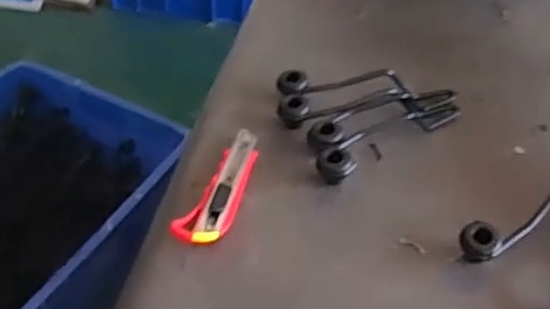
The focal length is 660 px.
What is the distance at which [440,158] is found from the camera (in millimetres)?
699

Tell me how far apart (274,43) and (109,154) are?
2.306ft

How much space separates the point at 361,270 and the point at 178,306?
161mm

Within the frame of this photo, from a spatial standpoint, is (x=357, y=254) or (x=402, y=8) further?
(x=402, y=8)

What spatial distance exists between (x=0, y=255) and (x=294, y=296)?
945mm

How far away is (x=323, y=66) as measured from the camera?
79.3cm

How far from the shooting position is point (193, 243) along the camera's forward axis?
1.876 ft

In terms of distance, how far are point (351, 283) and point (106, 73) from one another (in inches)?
66.96

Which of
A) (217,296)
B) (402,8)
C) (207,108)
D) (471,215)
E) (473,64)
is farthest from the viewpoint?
(402,8)

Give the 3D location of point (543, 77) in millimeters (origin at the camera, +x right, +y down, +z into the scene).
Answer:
(321, -94, 816)

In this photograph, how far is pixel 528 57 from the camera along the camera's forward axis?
84.3 cm

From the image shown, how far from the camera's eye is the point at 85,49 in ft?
6.929

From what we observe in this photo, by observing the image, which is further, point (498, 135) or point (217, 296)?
point (498, 135)

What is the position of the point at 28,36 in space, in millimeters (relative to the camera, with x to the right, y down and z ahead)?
(-807, -384, 2093)

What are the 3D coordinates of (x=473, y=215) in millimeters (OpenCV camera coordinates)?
(187, 57, 645)

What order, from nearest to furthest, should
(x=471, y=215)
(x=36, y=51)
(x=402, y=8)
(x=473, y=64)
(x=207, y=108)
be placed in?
1. (x=471, y=215)
2. (x=207, y=108)
3. (x=473, y=64)
4. (x=402, y=8)
5. (x=36, y=51)

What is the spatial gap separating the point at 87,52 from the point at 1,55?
276 millimetres

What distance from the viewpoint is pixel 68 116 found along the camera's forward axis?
1.530 m

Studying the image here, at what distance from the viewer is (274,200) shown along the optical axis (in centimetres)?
62.4

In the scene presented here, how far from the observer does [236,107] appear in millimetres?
726

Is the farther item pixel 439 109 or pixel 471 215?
pixel 439 109

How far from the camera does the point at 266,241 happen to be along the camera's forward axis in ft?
1.940

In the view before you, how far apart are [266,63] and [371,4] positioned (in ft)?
0.708
